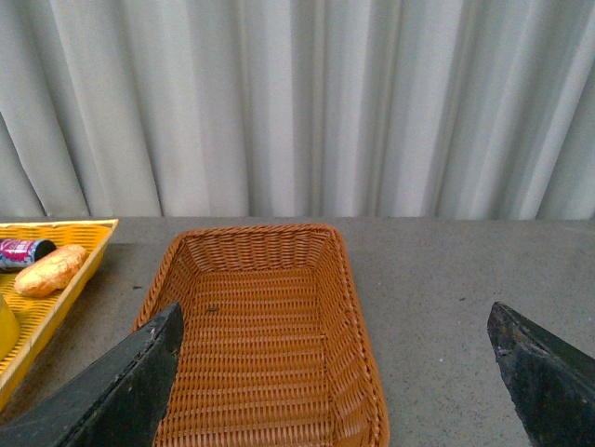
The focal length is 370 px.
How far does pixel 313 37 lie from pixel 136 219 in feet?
1.539

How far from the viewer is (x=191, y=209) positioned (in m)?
0.729

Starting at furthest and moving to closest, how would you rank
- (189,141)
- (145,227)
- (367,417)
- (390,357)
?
(145,227) > (189,141) > (390,357) > (367,417)

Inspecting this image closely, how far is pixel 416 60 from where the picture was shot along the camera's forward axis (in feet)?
1.967

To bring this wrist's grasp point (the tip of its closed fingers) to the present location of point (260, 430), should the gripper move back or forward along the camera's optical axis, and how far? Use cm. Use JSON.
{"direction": "forward", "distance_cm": 24.3}

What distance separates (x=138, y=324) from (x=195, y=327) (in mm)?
83

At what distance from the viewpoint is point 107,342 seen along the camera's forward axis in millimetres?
455

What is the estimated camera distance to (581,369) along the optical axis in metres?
0.073

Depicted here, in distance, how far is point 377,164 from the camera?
0.710 meters

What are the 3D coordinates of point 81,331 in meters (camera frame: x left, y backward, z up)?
(0.279, -0.473, -0.133)

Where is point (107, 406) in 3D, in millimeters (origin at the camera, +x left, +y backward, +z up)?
(34, -66, -32)

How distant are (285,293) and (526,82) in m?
0.518

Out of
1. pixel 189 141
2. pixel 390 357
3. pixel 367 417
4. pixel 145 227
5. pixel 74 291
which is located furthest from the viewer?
pixel 145 227

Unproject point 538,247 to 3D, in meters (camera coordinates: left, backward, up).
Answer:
(-0.414, -0.632, -0.033)

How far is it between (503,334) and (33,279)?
1.889 ft

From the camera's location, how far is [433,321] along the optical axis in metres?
0.480

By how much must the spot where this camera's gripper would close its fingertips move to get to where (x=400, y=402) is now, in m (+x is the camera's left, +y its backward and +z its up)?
(-0.097, -0.279, -0.157)

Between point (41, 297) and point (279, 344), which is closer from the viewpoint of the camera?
point (279, 344)

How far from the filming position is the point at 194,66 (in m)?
0.575

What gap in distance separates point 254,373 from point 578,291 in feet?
1.559

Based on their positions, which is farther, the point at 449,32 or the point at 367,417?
the point at 449,32

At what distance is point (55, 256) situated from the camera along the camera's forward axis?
51.5cm

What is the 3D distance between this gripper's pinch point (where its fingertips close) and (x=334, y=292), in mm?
369

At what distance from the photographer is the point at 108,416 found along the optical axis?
6.7cm

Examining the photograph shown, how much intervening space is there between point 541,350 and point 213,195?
2.187 feet

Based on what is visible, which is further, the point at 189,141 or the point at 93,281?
the point at 189,141

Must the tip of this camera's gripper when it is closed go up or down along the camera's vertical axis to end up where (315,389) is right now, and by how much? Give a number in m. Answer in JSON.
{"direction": "down", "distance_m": 0.144}
